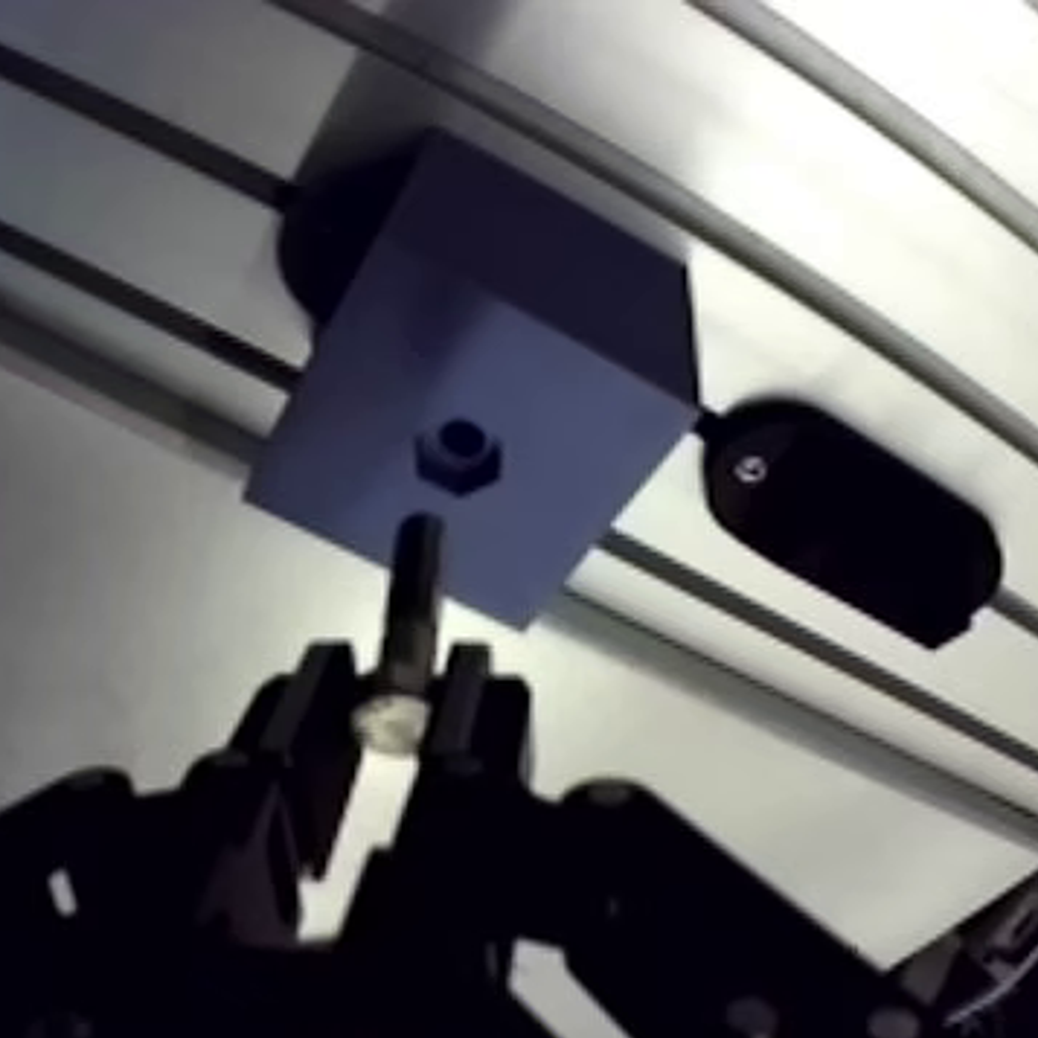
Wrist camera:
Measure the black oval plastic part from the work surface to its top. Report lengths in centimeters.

3.3 centimeters.

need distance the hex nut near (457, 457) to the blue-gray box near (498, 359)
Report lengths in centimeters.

3.2 centimeters.

